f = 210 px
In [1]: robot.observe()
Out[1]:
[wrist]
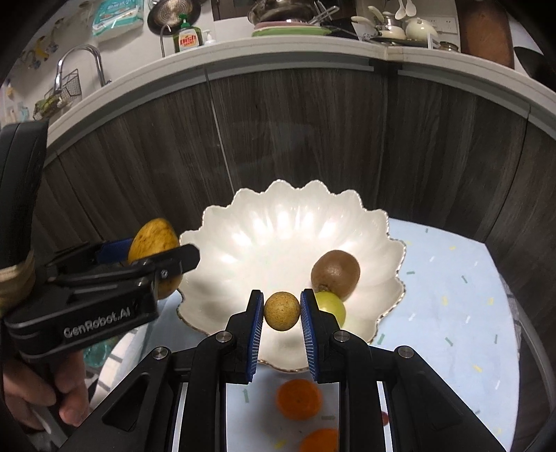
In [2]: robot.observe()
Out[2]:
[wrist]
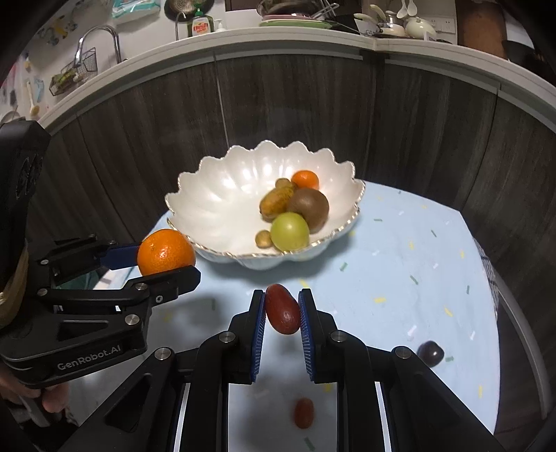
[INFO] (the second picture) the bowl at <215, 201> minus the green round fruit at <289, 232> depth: 109 mm
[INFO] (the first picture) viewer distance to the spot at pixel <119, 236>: 452 mm
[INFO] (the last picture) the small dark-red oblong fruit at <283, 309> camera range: 108 mm
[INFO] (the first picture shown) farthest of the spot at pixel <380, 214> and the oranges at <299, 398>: The spot at pixel <380, 214>
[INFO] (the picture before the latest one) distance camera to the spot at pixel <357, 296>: 248 mm
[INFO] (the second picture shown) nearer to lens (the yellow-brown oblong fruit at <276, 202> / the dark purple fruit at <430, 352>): The dark purple fruit
